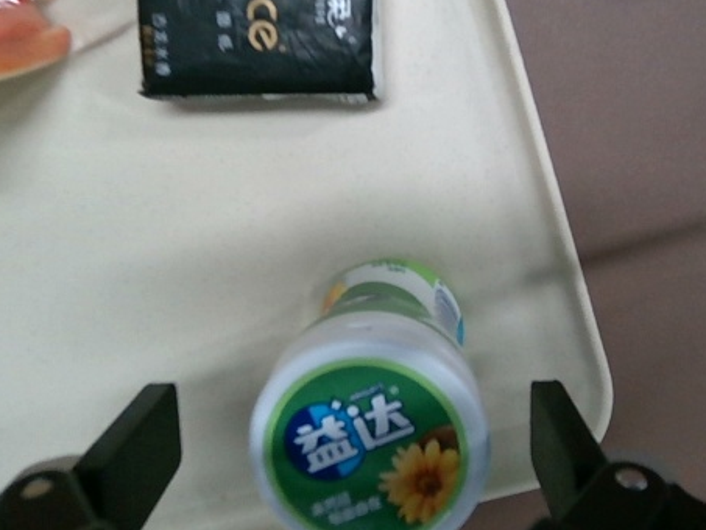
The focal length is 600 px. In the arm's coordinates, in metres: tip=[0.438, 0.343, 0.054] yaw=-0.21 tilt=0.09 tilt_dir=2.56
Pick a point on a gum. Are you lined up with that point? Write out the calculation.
Gum: at (371, 429)
Going straight down, the gripper lands at: (360, 388)
Error right in the image ≈ 0.006 m
Error up in the image ≈ 0.002 m
Image right, in the arm's axes = (cos(yaw), sin(yaw)) = (cos(-0.21), sin(-0.21)) = (0.978, -0.208)
Image up, in the arm's axes = (-sin(yaw), cos(yaw)) = (0.208, 0.978)
Move = error right × image right + error up × image up = 0.006 × (0.978, -0.208) + 0.002 × (0.208, 0.978) = (0.006, 0.001) m
Target = tip + move = (0.438, 0.343) + (0.006, 0.001) = (0.444, 0.344) m
Distance to move = √(0.006² + 0.001²) = 0.006 m
Lined up (within 0.02 m)? 0.006 < 0.02, so yes
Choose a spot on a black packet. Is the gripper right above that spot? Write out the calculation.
Black packet: at (257, 5)
Going straight down, the gripper lands at: (360, 388)
Error right in the image ≈ -0.032 m
Error up in the image ≈ 0.104 m
Image right, in the arm's axes = (cos(yaw), sin(yaw)) = (cos(-0.21), sin(-0.21)) = (0.978, -0.208)
Image up, in the arm's axes = (-sin(yaw), cos(yaw)) = (0.208, 0.978)
Move = error right × image right + error up × image up = -0.032 × (0.978, -0.208) + 0.104 × (0.208, 0.978) = (-0.010, 0.108) m
Target = tip + move = (0.438, 0.343) + (-0.010, 0.108) = (0.428, 0.451) m
Distance to move = √((-0.010)² + 0.108²) = 0.108 m
Lined up (within 0.02 m)? 0.108 ≥ 0.02, so no
